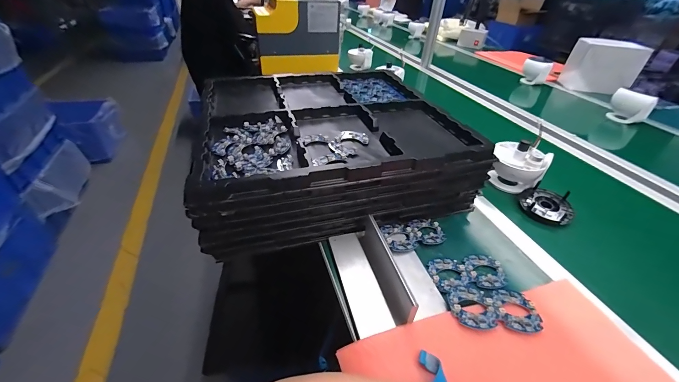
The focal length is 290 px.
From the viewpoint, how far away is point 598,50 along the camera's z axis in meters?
1.220

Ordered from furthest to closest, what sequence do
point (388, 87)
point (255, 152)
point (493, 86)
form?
point (493, 86)
point (388, 87)
point (255, 152)

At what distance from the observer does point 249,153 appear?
20.52 inches

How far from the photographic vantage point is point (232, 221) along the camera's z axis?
451 millimetres

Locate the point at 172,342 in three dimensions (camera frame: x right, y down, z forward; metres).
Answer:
(-0.608, 0.550, 1.054)

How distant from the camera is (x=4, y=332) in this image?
1.040 metres

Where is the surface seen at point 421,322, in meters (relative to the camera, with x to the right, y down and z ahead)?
(0.112, 0.179, 0.395)

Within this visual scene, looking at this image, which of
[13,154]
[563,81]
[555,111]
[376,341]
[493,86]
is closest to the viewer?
[376,341]

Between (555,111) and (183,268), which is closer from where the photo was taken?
(183,268)

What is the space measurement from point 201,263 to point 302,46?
965 millimetres

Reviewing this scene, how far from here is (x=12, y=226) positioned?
3.584 ft

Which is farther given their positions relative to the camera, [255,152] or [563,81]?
[563,81]

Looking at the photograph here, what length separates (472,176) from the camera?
54.0cm

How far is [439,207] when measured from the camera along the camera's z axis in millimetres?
573

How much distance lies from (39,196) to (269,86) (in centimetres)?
124.0

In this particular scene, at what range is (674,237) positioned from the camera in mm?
827

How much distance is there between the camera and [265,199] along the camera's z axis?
0.441 meters

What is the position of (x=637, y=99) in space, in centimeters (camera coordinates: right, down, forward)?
(104.3, -31.9, 101.4)

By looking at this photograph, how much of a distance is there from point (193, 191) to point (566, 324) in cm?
55.4

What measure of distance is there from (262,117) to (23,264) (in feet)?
4.100

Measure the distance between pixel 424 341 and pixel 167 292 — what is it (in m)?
1.090

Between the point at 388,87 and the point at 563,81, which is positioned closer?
the point at 388,87

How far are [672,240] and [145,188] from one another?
2.144 metres
